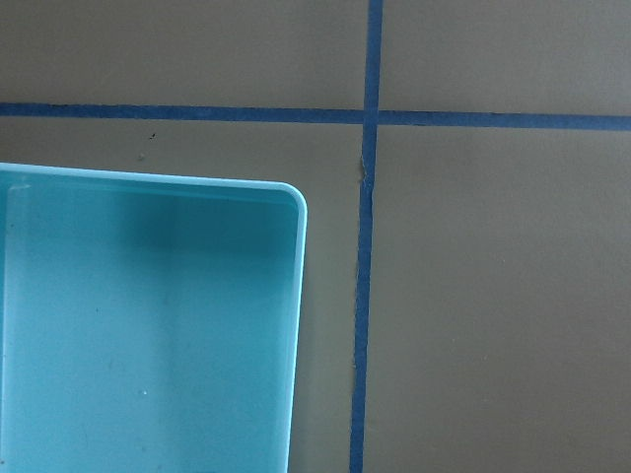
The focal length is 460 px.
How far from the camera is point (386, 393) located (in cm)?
34.2

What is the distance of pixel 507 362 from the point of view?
33.6 centimetres

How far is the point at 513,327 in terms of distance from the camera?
1.096ft

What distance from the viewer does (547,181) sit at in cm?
32.7

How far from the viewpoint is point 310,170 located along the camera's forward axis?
13.16 inches

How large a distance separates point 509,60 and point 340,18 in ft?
0.406

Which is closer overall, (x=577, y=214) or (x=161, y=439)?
(x=577, y=214)

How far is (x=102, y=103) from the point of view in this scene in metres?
0.339

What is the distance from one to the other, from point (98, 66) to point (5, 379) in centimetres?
25.1

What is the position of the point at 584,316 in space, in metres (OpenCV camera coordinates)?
(0.195, 0.060, 0.331)

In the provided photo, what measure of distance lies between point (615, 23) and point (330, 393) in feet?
1.101

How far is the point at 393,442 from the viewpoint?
34.3 cm

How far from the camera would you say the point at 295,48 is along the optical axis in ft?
1.082

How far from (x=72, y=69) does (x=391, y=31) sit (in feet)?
0.778

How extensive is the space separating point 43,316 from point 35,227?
2.71 inches

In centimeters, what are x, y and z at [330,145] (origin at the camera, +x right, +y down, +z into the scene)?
(1.0, -6.5, 33.2)

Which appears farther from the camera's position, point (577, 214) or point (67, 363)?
point (67, 363)

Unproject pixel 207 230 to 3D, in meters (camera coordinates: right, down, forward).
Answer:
(-0.081, -0.004, 0.339)

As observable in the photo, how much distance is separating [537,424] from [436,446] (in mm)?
77

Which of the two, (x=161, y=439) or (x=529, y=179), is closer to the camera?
(x=529, y=179)

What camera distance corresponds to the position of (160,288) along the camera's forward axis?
343 mm
